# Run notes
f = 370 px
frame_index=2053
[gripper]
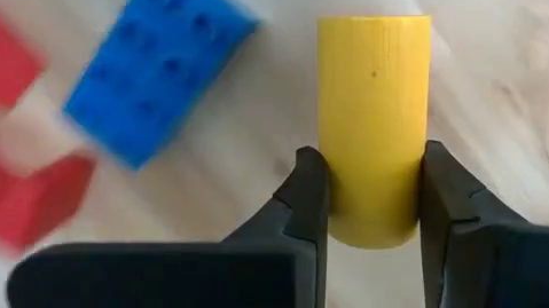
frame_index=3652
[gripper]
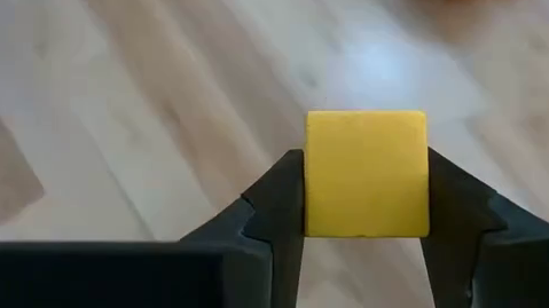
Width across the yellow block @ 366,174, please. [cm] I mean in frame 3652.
2.9cm
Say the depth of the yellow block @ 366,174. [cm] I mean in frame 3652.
8.8cm
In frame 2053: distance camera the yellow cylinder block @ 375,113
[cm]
9.1cm
